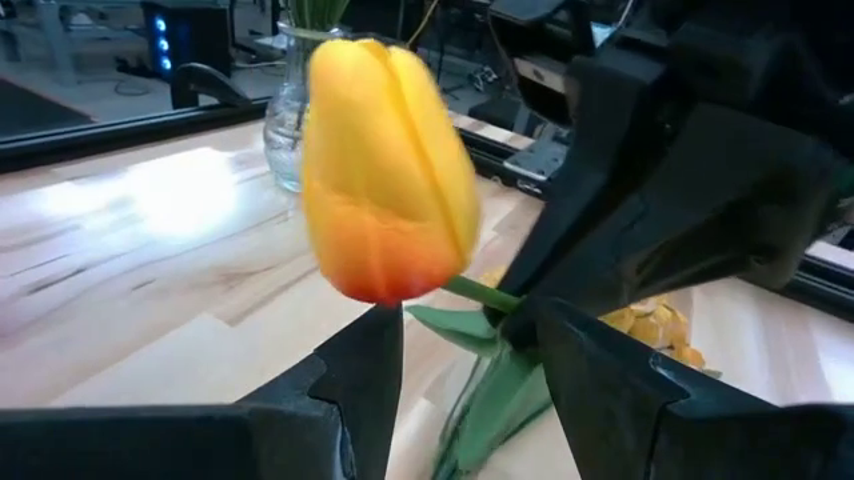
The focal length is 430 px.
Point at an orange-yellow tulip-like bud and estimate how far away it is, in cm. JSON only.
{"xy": [390, 194], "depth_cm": 6.9}
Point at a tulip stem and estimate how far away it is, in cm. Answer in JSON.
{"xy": [482, 294], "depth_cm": 11.3}
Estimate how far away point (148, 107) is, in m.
2.56
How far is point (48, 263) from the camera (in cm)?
25.9
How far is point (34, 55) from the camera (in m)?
2.74
